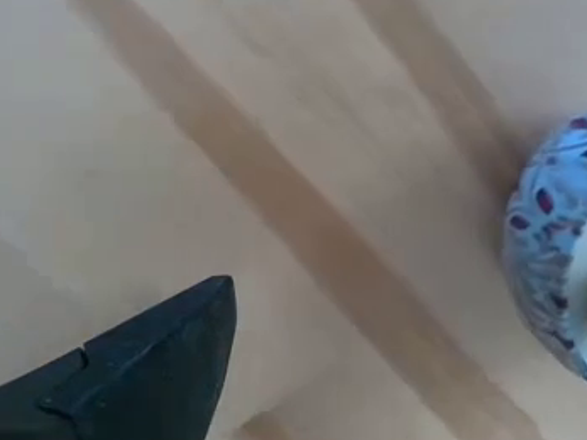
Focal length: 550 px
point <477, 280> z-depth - 12.2 cm
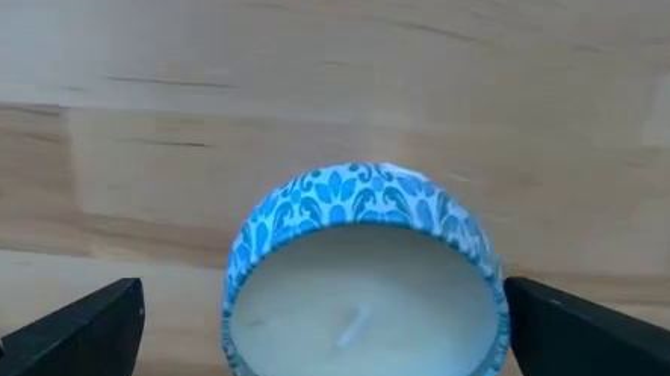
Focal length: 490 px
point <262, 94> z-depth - 11.9 cm
